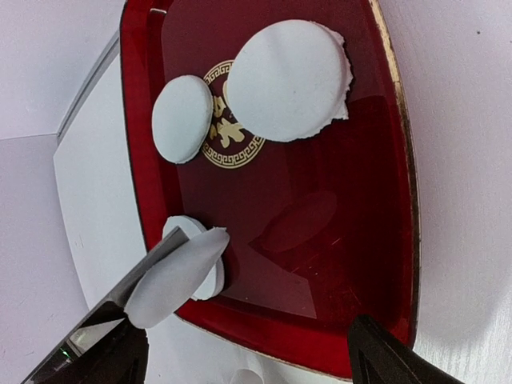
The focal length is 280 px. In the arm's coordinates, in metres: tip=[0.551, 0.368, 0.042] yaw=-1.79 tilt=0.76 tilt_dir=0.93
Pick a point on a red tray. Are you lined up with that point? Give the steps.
Red tray: at (320, 264)
Where the gripper would land if lowered straight down: (305, 292)
Gap right in the image ≈ 0.006 m
Gap up in the image ≈ 0.017 m
Image right, in the arm's axes = (cos(yaw), sin(yaw)) = (cos(-1.79), sin(-1.79)) = (-0.217, -0.976)
Image up, in the arm's axes = (-sin(yaw), cos(yaw)) = (0.976, -0.217)
Move = gap right × image right + gap up × image up = 0.006 × (-0.217, -0.976) + 0.017 × (0.976, -0.217) = (0.015, -0.010) m
New position = tip + move = (0.551, 0.368) + (0.015, -0.010) = (0.566, 0.358) m
Length of the move = √(0.015² + (-0.010)²) = 0.018 m
Lined up (within 0.02 m)? 0.018 < 0.02, so yes
